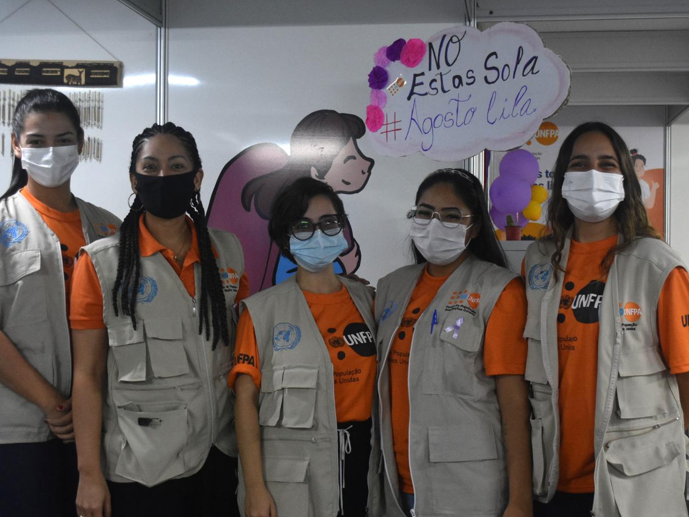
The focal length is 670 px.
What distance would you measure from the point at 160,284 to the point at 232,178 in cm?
129

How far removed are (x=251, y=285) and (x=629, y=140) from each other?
4.14 meters

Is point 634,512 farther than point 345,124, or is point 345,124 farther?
point 345,124

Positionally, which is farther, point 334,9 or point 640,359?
point 334,9

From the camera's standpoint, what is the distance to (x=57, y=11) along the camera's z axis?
10.7 feet

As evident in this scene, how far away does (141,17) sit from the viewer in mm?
3175

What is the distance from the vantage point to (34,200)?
7.05 ft

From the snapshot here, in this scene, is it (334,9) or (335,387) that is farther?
(334,9)

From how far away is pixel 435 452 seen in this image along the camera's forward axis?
175cm

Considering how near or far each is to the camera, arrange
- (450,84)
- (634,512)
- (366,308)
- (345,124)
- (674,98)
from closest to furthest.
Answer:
1. (634,512)
2. (366,308)
3. (450,84)
4. (345,124)
5. (674,98)

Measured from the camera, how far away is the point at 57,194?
217cm

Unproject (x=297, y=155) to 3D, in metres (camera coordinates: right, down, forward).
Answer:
(-0.22, -0.47, 3.08)

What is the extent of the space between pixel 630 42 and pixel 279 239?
3196 millimetres

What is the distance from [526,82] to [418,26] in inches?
33.0

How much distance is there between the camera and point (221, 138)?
3.14m

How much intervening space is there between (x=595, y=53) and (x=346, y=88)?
2.03m

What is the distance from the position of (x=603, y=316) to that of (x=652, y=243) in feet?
0.84

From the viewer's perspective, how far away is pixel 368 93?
300 centimetres

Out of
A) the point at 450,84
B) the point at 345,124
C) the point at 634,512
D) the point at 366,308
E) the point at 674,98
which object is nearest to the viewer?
the point at 634,512

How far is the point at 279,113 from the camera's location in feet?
10.1

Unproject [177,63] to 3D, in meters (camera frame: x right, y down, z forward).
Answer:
(-0.78, -0.92, 3.16)

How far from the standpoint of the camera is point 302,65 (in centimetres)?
305

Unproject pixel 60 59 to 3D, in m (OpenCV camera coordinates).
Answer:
(-1.38, -0.96, 3.29)
